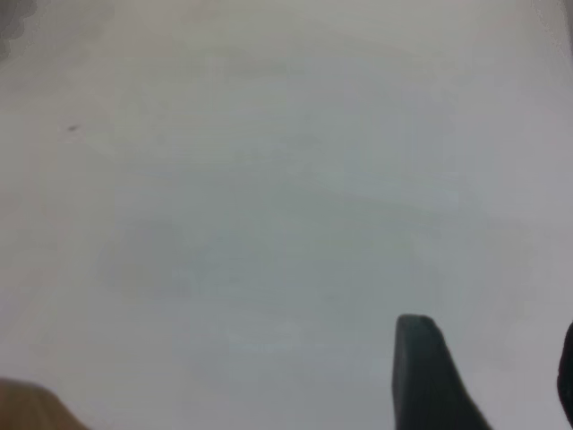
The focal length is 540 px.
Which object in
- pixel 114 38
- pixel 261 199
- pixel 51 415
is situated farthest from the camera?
pixel 114 38

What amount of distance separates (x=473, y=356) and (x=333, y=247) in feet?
0.478

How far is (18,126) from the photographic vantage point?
55.1 cm

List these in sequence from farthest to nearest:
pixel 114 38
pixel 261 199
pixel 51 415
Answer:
pixel 114 38
pixel 261 199
pixel 51 415

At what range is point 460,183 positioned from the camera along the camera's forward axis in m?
0.533

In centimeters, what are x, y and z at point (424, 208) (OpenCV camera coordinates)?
(13.6, -1.1, 51.7)

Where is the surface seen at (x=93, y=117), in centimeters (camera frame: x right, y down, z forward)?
(-19.2, -10.4, 56.0)

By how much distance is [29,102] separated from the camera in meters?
0.567

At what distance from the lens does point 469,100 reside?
0.590 metres

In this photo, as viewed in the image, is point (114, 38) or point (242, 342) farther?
point (114, 38)

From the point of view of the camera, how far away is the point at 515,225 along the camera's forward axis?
509mm

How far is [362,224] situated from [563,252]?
7.12 inches

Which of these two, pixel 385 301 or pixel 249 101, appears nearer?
pixel 385 301

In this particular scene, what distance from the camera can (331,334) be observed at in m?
0.451

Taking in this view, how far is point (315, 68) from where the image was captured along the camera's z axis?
1.996 ft

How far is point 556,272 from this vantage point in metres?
0.484

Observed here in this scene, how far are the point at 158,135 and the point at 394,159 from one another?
238mm

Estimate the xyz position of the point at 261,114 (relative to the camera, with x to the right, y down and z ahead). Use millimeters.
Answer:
(-21, -111, 571)

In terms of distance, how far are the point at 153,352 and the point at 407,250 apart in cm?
23.7

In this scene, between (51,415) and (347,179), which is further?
(347,179)

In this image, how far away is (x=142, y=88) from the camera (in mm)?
583

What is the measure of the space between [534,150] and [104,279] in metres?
0.434

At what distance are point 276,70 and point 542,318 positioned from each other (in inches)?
14.34
